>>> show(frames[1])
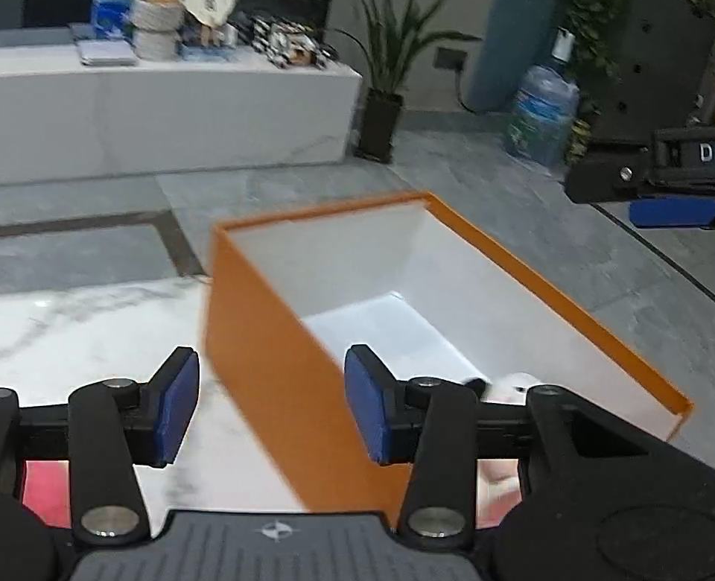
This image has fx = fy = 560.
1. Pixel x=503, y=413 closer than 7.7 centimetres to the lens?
Nope
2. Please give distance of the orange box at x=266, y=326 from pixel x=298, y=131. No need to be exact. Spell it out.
One hundred thirty-five centimetres
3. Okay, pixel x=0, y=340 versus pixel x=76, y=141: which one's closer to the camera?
Pixel x=0, y=340
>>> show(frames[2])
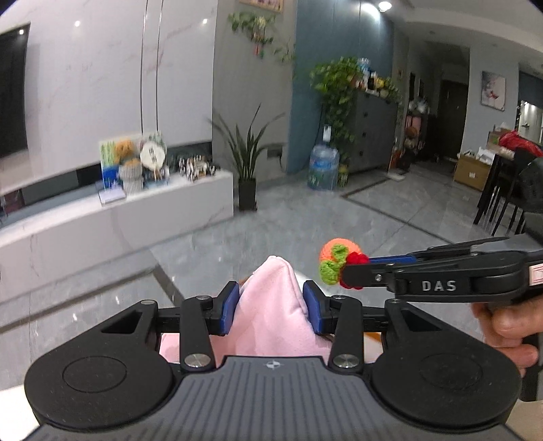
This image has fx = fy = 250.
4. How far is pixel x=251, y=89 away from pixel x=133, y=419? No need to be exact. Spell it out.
One hundred ninety-four centimetres
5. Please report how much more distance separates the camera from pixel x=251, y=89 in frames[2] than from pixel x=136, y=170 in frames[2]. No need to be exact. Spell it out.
Forty-seven centimetres
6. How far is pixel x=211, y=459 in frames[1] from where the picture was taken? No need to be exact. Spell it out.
Thirty-five centimetres
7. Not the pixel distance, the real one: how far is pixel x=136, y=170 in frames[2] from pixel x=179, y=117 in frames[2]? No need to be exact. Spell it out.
Forty-six centimetres
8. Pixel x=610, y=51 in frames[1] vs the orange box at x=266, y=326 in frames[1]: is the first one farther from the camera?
Yep
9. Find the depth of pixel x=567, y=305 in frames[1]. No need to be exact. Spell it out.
Forty centimetres
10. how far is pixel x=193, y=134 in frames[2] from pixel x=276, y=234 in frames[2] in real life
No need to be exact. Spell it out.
Eighty-four centimetres
